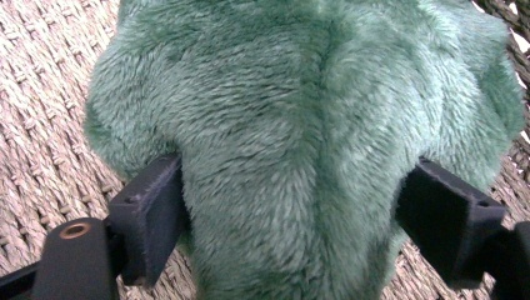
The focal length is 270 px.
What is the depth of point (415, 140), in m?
0.078
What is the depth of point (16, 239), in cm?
13.3
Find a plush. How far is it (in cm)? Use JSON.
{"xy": [313, 118], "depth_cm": 7.4}
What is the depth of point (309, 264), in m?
0.071
